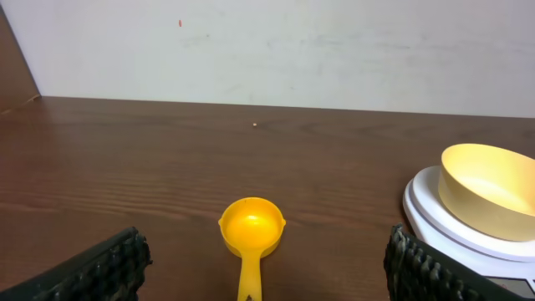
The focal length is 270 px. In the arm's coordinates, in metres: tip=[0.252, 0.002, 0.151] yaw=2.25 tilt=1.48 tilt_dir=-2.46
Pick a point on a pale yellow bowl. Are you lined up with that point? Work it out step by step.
Pale yellow bowl: at (487, 175)
Where the gripper would land if lowered straight down: below the image
Gap right in the image ~ 0.260 m
Gap up in the image ~ 0.193 m
Image right, in the arm's axes = (cos(yaw), sin(yaw)) = (cos(2.25), sin(2.25)) = (-0.628, 0.778)
Image up, in the arm's axes = (-sin(yaw), cos(yaw)) = (-0.778, -0.628)
Move = gap right * image right + gap up * image up = 0.260 * (-0.628, 0.778) + 0.193 * (-0.778, -0.628) = (-0.313, 0.081) m
New position = tip + move = (0.252, 0.002) + (-0.313, 0.081) = (-0.061, 0.083) m
Length of the move = sqrt((-0.313)**2 + 0.081**2) = 0.323 m
Lined up (within 0.02 m)? 0.323 >= 0.02, so no
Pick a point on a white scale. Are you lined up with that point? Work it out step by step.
White scale: at (500, 258)
Where the gripper would land if lowered straight down: below the image
Gap right in the image ~ 0.224 m
Gap up in the image ~ 0.102 m
Image right, in the arm's axes = (cos(yaw), sin(yaw)) = (cos(2.25), sin(2.25)) = (-0.628, 0.778)
Image up, in the arm's axes = (-sin(yaw), cos(yaw)) = (-0.778, -0.628)
Move = gap right * image right + gap up * image up = 0.224 * (-0.628, 0.778) + 0.102 * (-0.778, -0.628) = (-0.220, 0.110) m
New position = tip + move = (0.252, 0.002) + (-0.220, 0.110) = (0.032, 0.112) m
Length of the move = sqrt((-0.220)**2 + 0.110**2) = 0.246 m
Lined up (within 0.02 m)? 0.246 >= 0.02, so no
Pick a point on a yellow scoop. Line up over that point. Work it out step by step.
Yellow scoop: at (252, 221)
Where the gripper would land if lowered straight down: below the image
Gap right in the image ~ -0.015 m
Gap up in the image ~ 0.151 m
Image right, in the arm's axes = (cos(yaw), sin(yaw)) = (cos(2.25), sin(2.25)) = (-0.628, 0.778)
Image up, in the arm's axes = (-sin(yaw), cos(yaw)) = (-0.778, -0.628)
Move = gap right * image right + gap up * image up = -0.015 * (-0.628, 0.778) + 0.151 * (-0.778, -0.628) = (-0.108, -0.106) m
New position = tip + move = (0.252, 0.002) + (-0.108, -0.106) = (0.144, -0.104) m
Length of the move = sqrt((-0.108)**2 + (-0.106)**2) = 0.151 m
Lined up already (within 0.02 m)? 0.151 >= 0.02, so no
